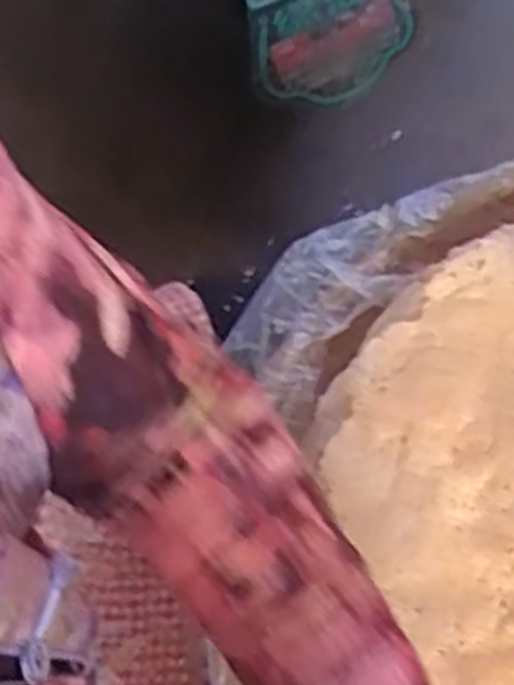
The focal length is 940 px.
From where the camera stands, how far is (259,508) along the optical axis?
377mm

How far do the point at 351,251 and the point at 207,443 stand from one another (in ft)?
1.14

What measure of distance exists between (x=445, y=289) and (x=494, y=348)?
0.186ft

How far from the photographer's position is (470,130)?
1.58 meters

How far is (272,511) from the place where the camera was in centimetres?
37.9

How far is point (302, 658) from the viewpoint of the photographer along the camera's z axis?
35.7 cm

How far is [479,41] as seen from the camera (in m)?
1.62

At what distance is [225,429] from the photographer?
0.39m

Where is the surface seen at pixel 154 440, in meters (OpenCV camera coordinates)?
(-0.041, 0.041, 0.385)

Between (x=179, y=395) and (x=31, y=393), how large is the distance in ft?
0.22

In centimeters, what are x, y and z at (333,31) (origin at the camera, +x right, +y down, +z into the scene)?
(10.5, -40.5, 130.9)

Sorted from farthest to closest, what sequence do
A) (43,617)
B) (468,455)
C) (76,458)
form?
(468,455)
(76,458)
(43,617)

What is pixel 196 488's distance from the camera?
0.38 metres

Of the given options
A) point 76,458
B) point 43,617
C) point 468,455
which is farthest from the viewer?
point 468,455

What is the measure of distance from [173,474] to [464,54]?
1381 mm

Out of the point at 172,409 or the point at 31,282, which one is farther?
the point at 172,409

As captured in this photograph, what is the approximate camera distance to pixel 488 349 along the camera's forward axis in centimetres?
63.1

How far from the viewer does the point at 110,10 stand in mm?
1731

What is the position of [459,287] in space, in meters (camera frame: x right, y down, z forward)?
(0.141, -0.037, 0.655)

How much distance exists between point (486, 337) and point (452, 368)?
0.04 m

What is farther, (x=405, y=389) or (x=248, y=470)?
(x=405, y=389)

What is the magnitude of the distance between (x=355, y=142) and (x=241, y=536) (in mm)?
1293

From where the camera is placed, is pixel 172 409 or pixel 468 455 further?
pixel 468 455
